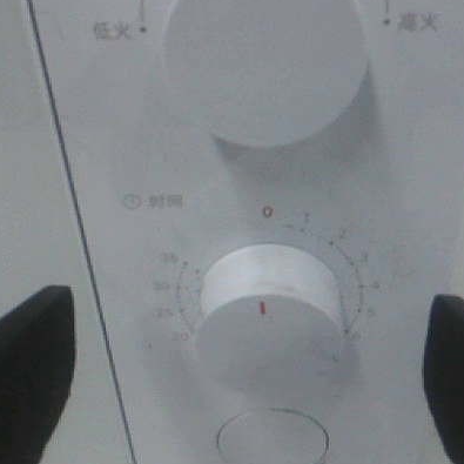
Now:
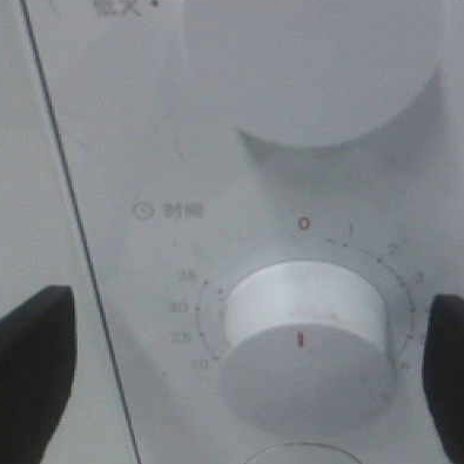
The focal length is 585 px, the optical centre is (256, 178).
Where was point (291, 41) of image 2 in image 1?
[250, 63]
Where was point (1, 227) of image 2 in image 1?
[10, 216]
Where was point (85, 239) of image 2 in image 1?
[82, 226]
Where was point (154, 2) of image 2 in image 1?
[142, 29]
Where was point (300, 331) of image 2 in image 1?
[262, 301]
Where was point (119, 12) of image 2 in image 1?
[114, 37]
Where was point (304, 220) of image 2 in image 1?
[268, 209]
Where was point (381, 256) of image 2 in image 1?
[332, 240]
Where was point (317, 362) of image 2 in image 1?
[278, 327]
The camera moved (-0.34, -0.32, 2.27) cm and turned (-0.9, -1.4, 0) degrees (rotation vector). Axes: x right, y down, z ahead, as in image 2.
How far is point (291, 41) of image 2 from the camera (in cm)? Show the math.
Match in image 1: (250, 63)
Lens distortion: small
Without the rotation = (250, 63) rotated by (0.9, 1.4, 0) degrees = (264, 53)
Shift in x = 264 - 291 = -27 px
Pixels from centre = 264 - 256 = 8 px
Depth = (focal length * move right - pixels from centre * move ahead) / shift = (585 * (-0.34) - 8 * 2.27) / (-27) = (-198.9 - 18.16) / (-27) = -217.06 / (-27) = 8.0 cm
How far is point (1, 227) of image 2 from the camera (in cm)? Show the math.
Match in image 1: (10, 216)
Lens distortion: small
Without the rotation = (10, 216) rotated by (0.9, 1.4, 0) degrees = (27, 206)
Shift in x = 27 - 1 = 26 px
Pixels from centre = 27 - 256 = -229 px
Depth = (focal length * move right - pixels from centre * move ahead) / shift = (585 * (-0.34) - (-229) * 2.27) / 26 = (-198.9 - (-519.83)) / 26 = 320.93 / 26 = 12.3 cm
